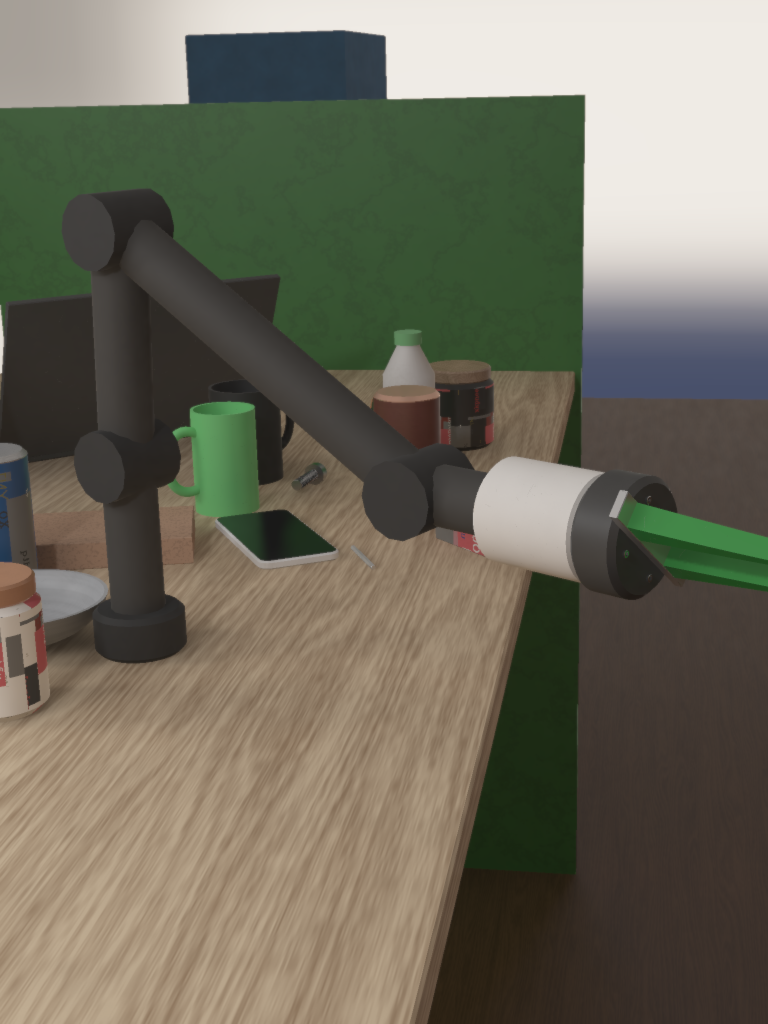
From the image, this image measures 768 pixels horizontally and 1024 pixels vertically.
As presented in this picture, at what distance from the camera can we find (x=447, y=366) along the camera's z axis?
1.76 meters

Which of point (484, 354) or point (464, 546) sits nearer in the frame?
point (464, 546)

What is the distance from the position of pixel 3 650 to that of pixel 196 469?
20.39 inches

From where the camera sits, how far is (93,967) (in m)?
0.75

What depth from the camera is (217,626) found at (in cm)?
121.2

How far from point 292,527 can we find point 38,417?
430mm

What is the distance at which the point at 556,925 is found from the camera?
2.29m

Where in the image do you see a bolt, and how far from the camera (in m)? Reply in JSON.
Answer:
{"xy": [311, 476], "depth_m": 1.605}

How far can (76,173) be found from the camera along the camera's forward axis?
224.6cm

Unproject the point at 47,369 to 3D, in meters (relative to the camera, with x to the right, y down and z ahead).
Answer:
(-0.377, -0.159, 1.688)

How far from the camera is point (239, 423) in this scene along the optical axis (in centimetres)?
149.4

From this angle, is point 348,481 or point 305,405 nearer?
point 305,405

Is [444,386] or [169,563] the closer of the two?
[169,563]

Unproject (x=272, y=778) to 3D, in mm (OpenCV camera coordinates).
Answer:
(-70, 167, 946)

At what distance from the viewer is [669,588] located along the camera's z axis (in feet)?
12.33

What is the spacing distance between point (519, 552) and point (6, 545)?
1.786 feet

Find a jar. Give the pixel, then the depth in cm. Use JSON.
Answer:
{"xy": [465, 403], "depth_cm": 173.3}

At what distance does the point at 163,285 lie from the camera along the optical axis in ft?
3.42

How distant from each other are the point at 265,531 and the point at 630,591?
0.61 m
